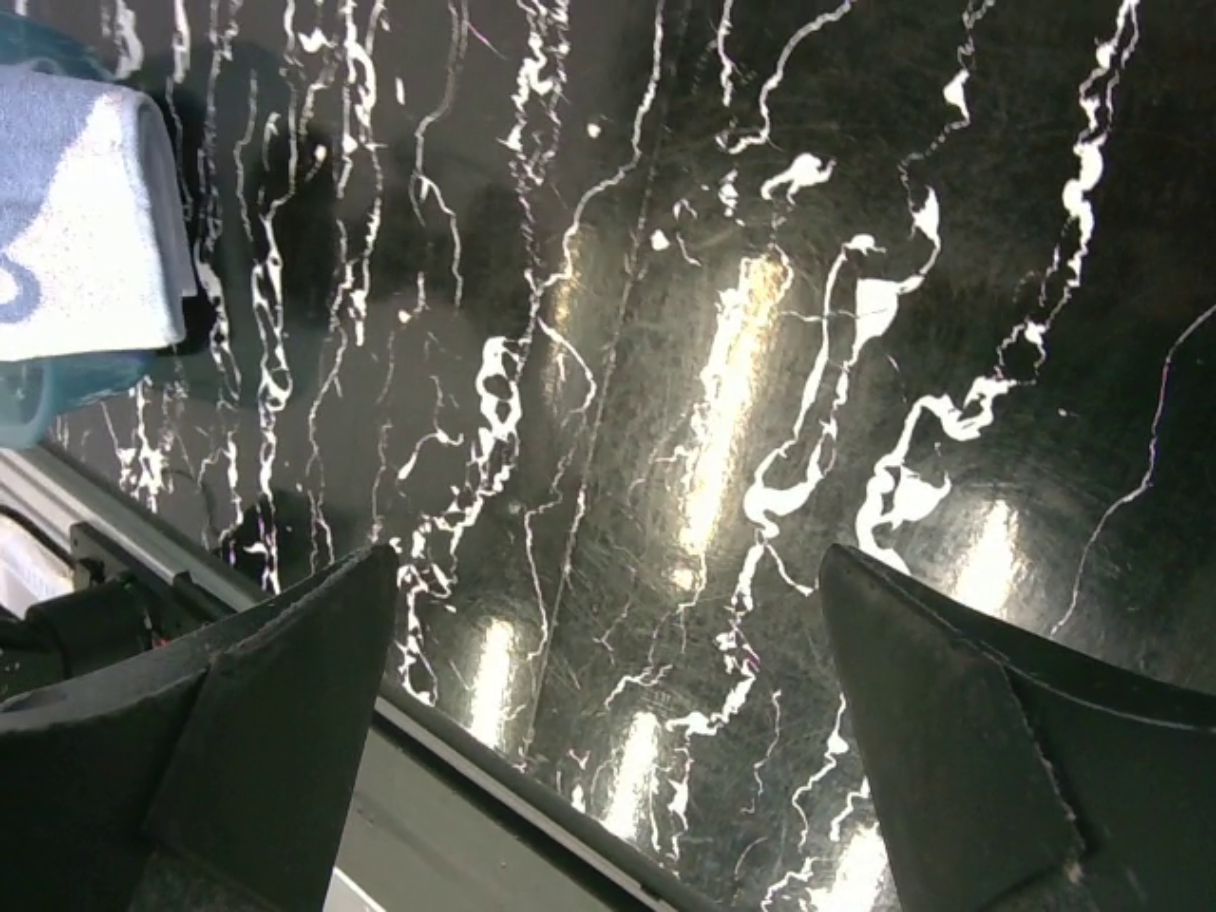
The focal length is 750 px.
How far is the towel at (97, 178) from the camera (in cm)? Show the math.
Real size ~ 12.8 cm
Edges: (97, 82), (97, 350)
Size in the image = 350 - 82 = 268 px
Distance from the camera = focal length * real size / size in the image = 750 * 12.8 / 268 = 35.8 cm
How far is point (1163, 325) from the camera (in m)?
0.194
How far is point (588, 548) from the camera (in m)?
0.313
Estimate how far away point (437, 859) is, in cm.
40.9
